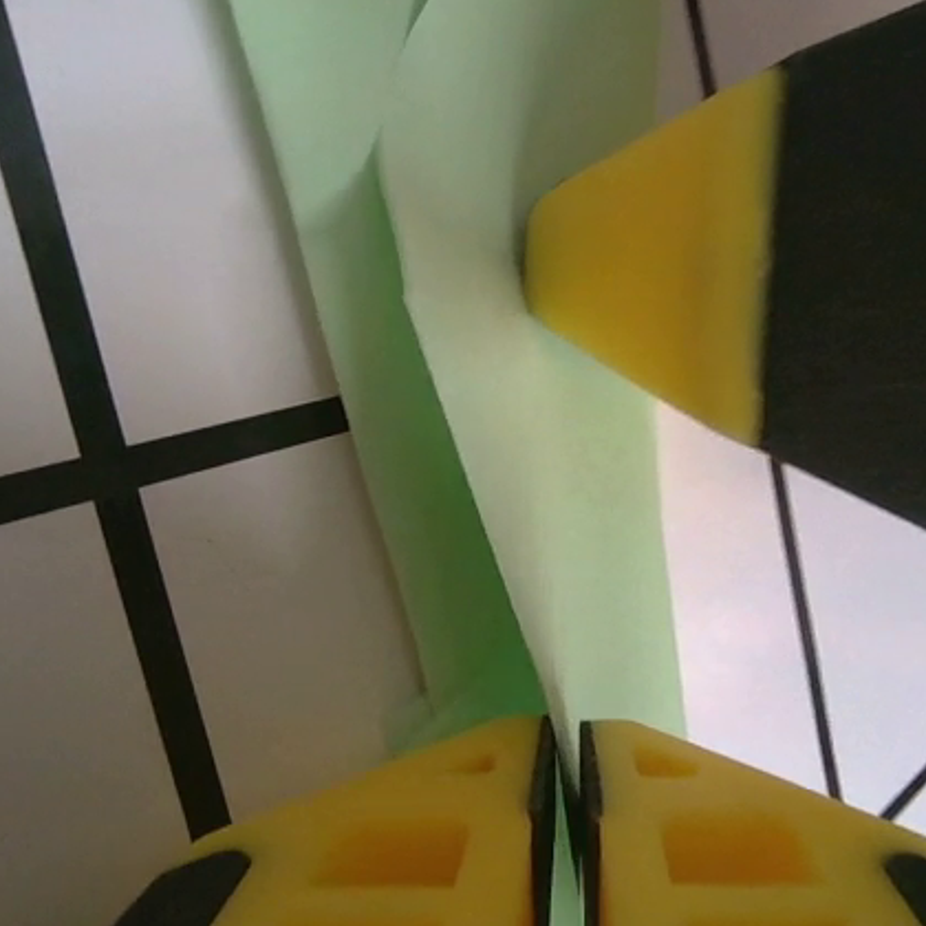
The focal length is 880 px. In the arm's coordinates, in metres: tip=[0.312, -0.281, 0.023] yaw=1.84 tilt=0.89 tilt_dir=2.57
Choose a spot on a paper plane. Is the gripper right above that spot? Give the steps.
Paper plane: at (561, 459)
Where the gripper would land: (562, 757)
Gap right in the picture ≈ 0.010 m
Gap up in the picture ≈ 0.033 m
Picture right, in the arm's axes = (cos(yaw), sin(yaw)) = (cos(1.84), sin(1.84)) = (-0.266, 0.964)
Picture up, in the arm's axes = (-sin(yaw), cos(yaw)) = (-0.964, -0.266)
Move = gap right × picture right + gap up × picture up = 0.010 × (-0.266, 0.964) + 0.033 × (-0.964, -0.266) = (-0.034, 0.001) m
Goal = tip + move = (0.312, -0.281) + (-0.034, 0.001) = (0.278, -0.280) m
Distance to move = √((-0.034)² + 0.001²) = 0.034 m
Lined up (within 0.02 m)? 0.034 ≥ 0.02, so no
